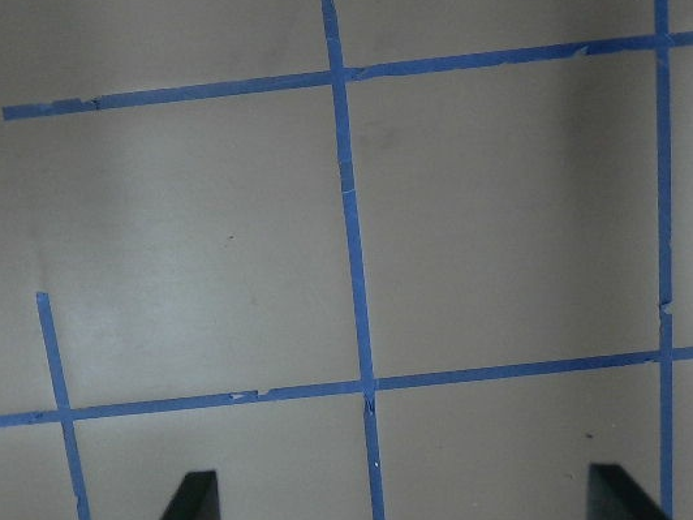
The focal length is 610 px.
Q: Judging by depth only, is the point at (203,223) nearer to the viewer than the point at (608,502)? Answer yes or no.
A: no
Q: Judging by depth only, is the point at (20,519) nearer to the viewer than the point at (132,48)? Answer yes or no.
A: no
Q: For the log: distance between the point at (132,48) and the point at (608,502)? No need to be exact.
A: 432 mm
